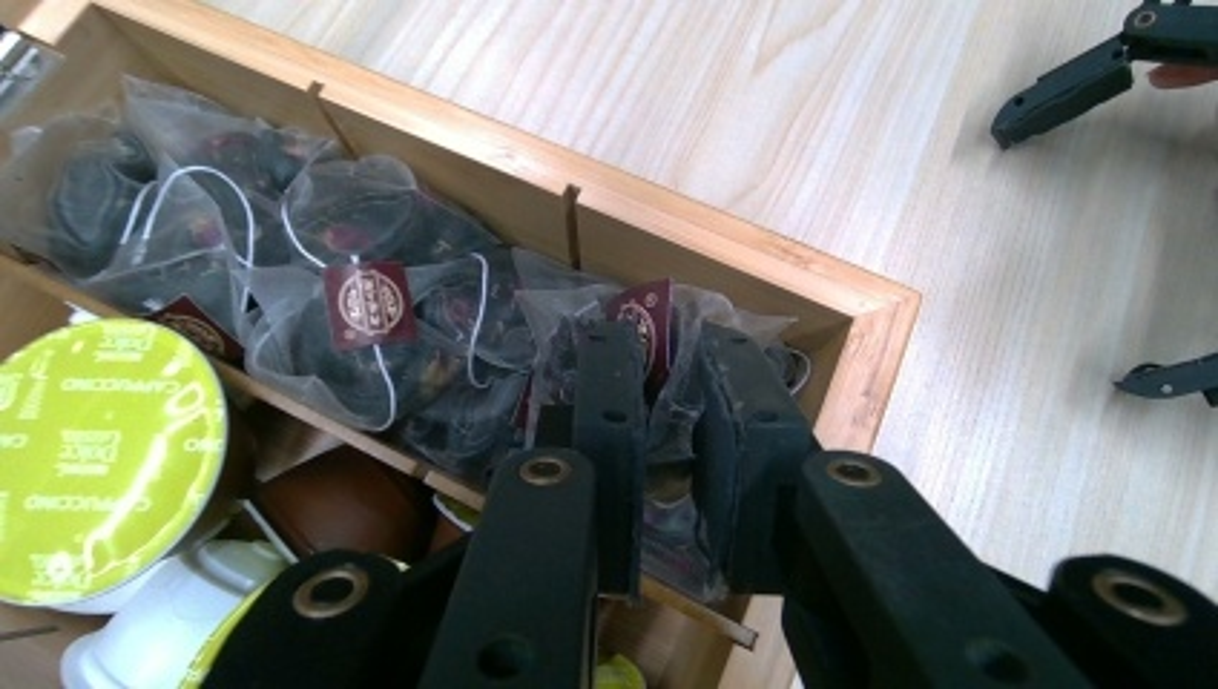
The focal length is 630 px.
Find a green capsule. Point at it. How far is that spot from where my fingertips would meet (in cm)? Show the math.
Where the fingertips would meet: pixel (662, 386), depth ≈ 11.4 cm
Green capsule: pixel (101, 460), depth ≈ 11.5 cm
Ahead = object depth − fingertip depth = 11.5 − 11.4 = 0.1 cm
Right of the fingertips ≈ -10.4 cm
Down from the fingertips ≈ 1.4 cm
Straight-line distance = √(ahead² + right² + down²) = √(0.1² + (-10.4)² + 1.4²) = 10.5 cm
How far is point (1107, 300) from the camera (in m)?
0.216
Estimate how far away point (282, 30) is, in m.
0.252
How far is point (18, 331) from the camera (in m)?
0.175
